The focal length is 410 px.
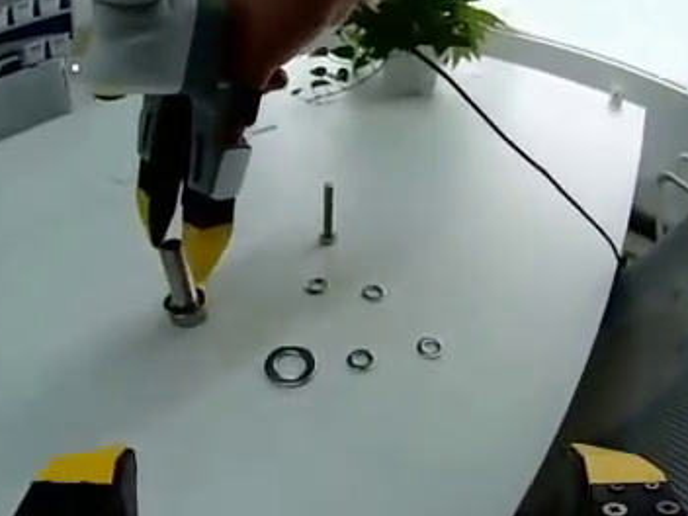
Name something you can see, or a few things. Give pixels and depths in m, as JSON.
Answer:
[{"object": "small bolt", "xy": [327, 212], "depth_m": 0.378}]

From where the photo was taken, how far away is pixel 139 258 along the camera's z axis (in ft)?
1.185

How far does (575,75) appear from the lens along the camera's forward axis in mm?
1906

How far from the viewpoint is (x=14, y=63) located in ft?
9.461

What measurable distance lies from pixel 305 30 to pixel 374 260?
22.0 centimetres

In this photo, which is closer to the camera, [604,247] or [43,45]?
[604,247]

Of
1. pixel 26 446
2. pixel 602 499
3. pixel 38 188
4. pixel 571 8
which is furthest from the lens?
pixel 571 8

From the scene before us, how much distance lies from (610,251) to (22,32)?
498.8cm

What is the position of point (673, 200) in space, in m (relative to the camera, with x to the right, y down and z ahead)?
(1.170, -0.219, 1.121)

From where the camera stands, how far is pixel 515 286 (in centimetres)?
35.3

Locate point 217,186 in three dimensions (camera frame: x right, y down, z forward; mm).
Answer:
(-71, -40, 223)

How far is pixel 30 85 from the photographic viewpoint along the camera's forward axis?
2.657ft

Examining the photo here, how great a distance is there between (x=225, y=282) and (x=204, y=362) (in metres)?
0.088

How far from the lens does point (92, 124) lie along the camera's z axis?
759 mm

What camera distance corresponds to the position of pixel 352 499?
0.642 ft

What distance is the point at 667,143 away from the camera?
1.682 metres

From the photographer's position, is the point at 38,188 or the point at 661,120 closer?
the point at 38,188

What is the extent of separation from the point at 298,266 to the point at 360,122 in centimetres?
45.5
